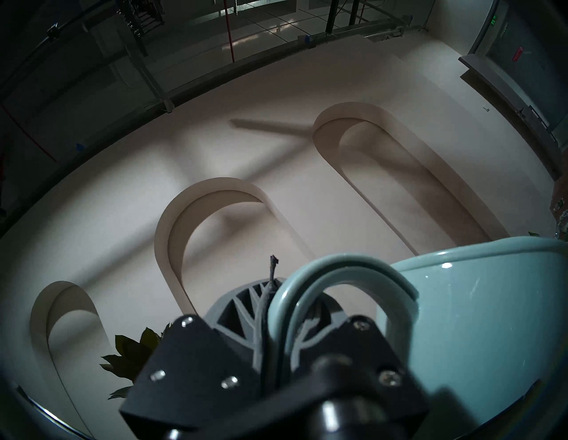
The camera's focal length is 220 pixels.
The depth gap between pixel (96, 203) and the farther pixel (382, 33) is 118 cm.
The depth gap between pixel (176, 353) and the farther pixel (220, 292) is 129 cm.
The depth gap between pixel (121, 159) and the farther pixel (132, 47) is 90 cm.
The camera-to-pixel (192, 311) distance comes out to 126 cm.
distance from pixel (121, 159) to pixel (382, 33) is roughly 361 cm
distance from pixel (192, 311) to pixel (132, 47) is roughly 355 cm
